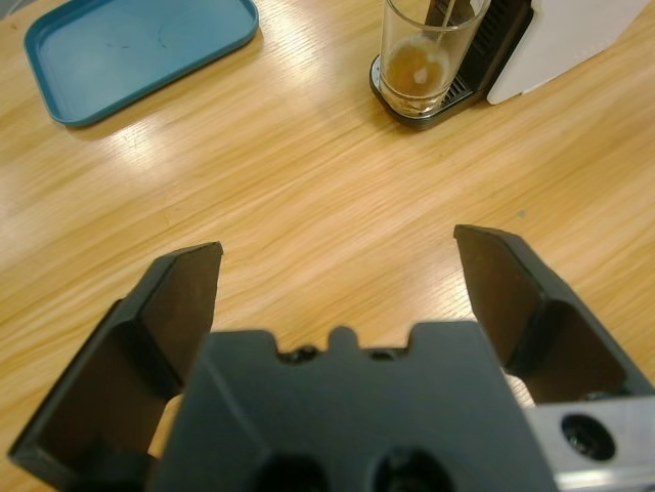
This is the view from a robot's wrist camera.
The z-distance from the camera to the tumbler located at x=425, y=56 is 221 mm.
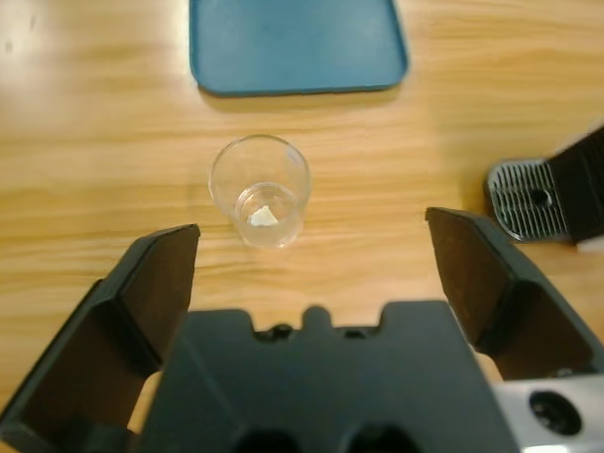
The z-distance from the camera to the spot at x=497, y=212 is 278 mm.
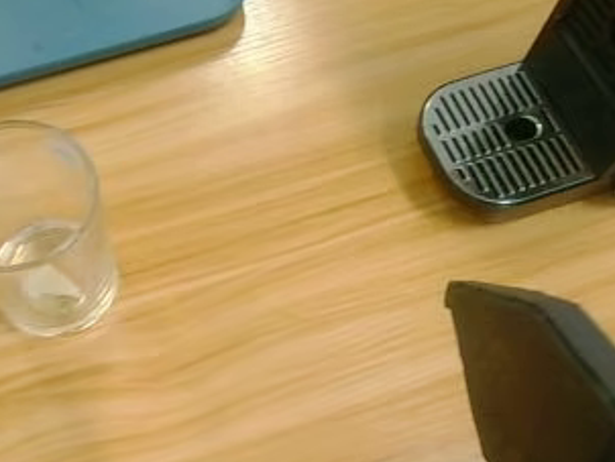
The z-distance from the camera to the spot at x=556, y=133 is 373 mm.
